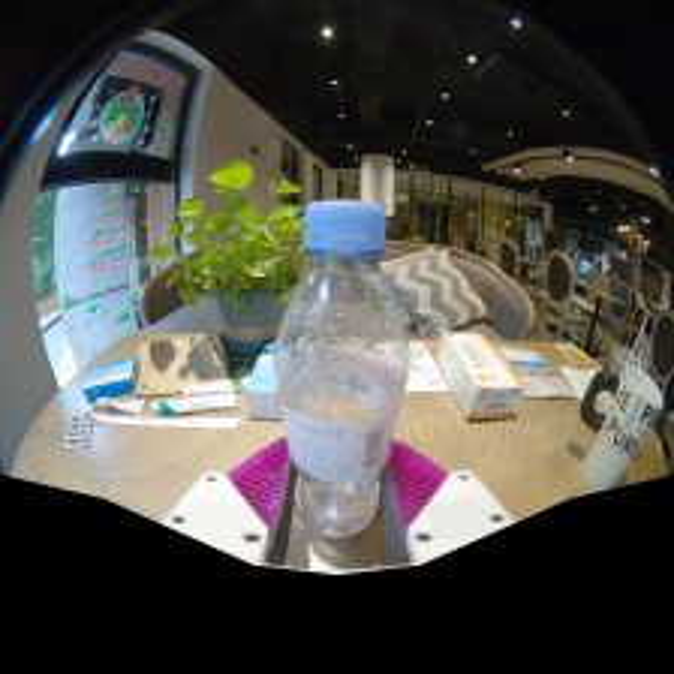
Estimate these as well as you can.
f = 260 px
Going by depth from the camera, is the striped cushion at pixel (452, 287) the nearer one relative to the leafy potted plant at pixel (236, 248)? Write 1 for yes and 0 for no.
0

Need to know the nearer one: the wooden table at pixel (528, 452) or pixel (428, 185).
the wooden table at pixel (528, 452)

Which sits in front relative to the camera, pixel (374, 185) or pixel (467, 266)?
pixel (467, 266)

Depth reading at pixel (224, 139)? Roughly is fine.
1505 mm

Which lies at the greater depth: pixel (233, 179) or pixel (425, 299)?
pixel (425, 299)

